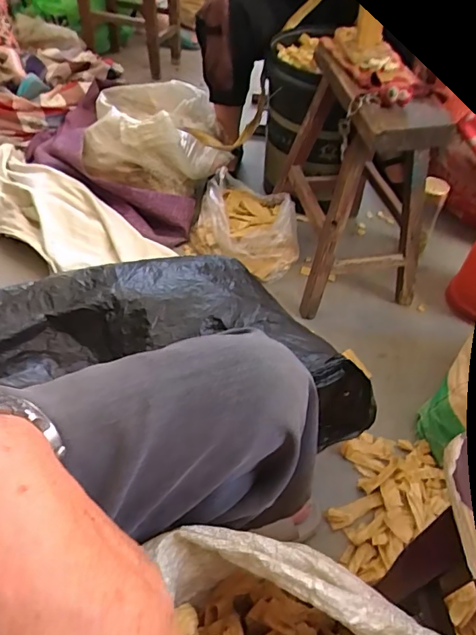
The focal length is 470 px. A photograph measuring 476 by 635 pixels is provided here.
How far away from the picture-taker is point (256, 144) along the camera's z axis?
165.7cm

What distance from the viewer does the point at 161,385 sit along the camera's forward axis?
1.103 ft

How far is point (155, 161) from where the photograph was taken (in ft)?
3.881

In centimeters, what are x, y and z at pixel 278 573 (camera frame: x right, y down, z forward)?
(3.0, 19.1, 35.4)

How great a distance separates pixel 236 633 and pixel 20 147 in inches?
56.28

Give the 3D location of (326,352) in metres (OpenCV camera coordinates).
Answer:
(0.126, 0.049, 0.676)

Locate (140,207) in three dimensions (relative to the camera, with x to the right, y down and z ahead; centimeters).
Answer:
(-24.1, -27.1, 117.0)

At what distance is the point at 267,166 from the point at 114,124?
432 millimetres

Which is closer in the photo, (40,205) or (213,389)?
(213,389)

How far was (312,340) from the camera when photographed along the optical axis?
67.6 cm

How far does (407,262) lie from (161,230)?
590 millimetres

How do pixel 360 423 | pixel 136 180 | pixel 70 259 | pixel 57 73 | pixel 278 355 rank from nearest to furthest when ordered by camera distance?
pixel 278 355, pixel 360 423, pixel 70 259, pixel 136 180, pixel 57 73

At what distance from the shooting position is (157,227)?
119.0 centimetres

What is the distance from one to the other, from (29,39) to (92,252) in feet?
3.391

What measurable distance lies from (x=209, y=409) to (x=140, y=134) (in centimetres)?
98.3

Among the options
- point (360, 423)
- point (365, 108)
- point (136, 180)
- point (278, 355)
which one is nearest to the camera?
point (278, 355)

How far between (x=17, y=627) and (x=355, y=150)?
855 millimetres

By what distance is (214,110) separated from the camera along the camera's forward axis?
1325 millimetres

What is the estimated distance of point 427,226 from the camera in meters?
1.190

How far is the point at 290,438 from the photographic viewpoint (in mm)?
355

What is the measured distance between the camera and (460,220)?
4.496ft

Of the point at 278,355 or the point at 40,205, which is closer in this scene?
the point at 278,355

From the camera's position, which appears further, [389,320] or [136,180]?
[136,180]
